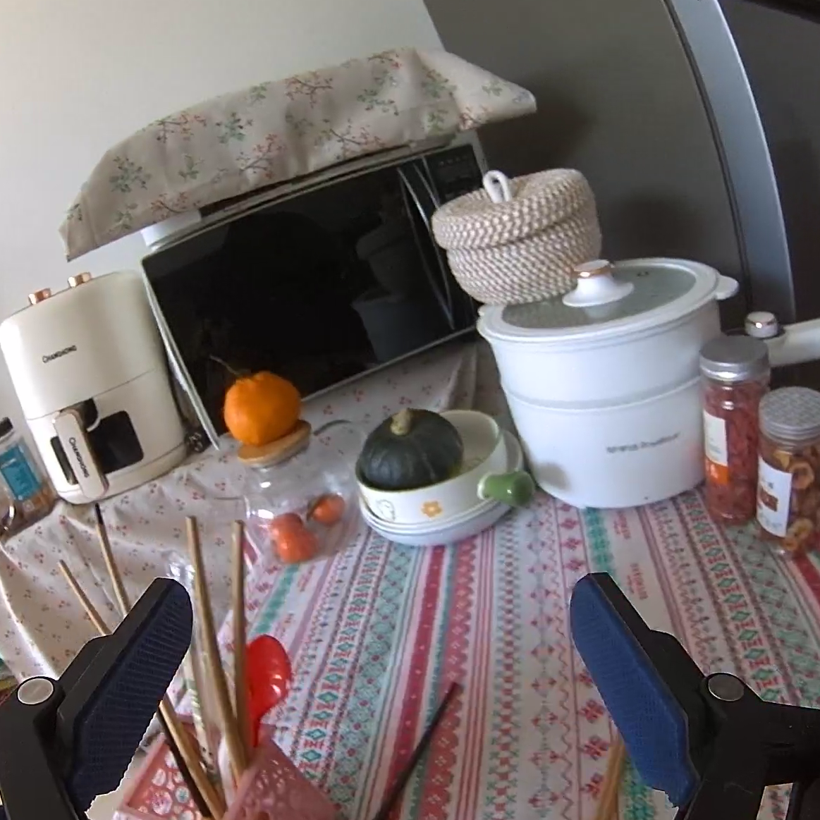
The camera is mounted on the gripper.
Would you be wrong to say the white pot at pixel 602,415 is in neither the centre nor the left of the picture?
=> no
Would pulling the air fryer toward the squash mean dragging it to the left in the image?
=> no
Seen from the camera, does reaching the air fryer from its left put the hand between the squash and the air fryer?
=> no
